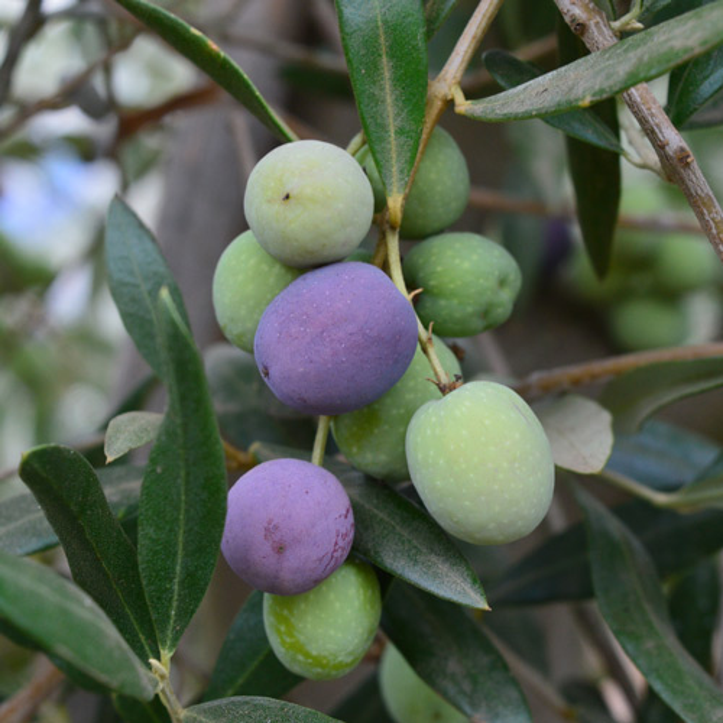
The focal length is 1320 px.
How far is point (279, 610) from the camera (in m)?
0.19
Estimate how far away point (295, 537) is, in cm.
17.9
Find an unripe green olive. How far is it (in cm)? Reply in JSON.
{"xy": [482, 463], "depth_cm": 17.7}
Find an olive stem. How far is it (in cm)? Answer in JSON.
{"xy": [420, 326], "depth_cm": 19.0}
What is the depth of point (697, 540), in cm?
27.0
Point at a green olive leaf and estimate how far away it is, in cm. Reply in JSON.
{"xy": [180, 486], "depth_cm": 17.7}
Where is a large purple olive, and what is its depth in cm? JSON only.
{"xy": [336, 339], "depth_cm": 17.9}
